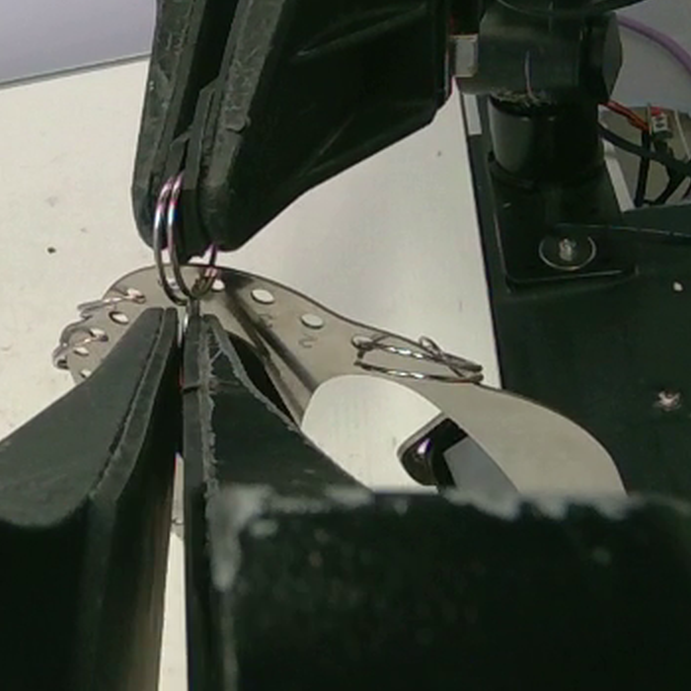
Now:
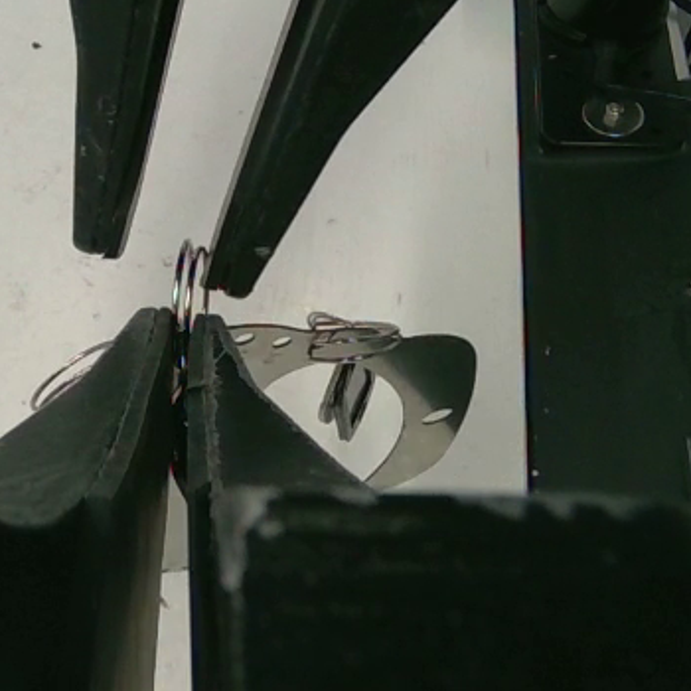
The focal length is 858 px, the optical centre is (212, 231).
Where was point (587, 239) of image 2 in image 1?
[559, 367]
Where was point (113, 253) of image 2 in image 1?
moved
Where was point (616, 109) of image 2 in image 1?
[569, 245]
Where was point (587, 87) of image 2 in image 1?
[540, 228]
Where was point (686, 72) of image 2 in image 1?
[630, 204]
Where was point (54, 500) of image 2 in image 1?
on the gripper
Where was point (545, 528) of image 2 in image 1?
on the gripper
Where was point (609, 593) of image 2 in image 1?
on the gripper
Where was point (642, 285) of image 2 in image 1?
[614, 403]
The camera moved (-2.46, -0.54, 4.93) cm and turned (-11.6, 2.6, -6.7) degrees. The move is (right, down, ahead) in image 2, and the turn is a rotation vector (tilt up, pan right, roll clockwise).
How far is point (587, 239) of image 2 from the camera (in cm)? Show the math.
Same point in image 1: (559, 367)
Lens distortion: small
Corrected for the turn = (559, 367) rotated by (11.6, -2.6, 6.7) degrees = (502, 228)
Parallax in x = 502 − 587 = -85 px
Pixels from centre = 502 − 212 = 290 px
Depth = (focal length × move right − pixels from centre × move ahead) ÷ parallax = (858 × (-2.46) − 290 × 4.93) ÷ (-85) = (-2110.68 − 1429.7) ÷ (-85) = -3540.38 ÷ (-85) = 41.7 cm
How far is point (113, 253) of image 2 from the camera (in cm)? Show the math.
Same point in image 1: it moved, so can't triangulate
Depth ≈ 14.8 cm
